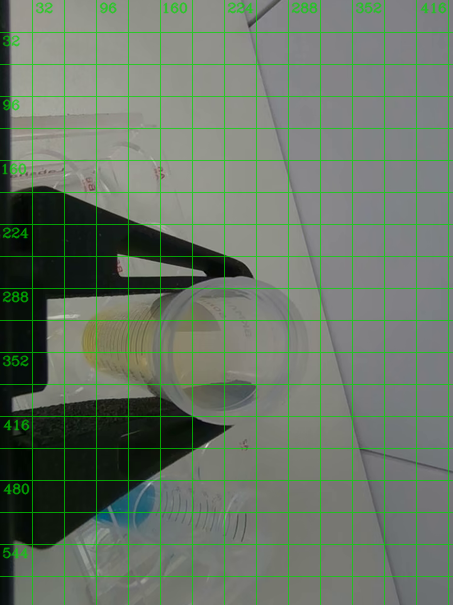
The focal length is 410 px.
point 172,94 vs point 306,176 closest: Point 172,94.
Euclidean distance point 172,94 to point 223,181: 0.069 m.
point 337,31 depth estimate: 0.286 m.
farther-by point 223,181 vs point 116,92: 0.048 m.
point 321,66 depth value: 0.303 m.
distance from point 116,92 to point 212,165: 0.081 m.
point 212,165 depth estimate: 0.304 m.
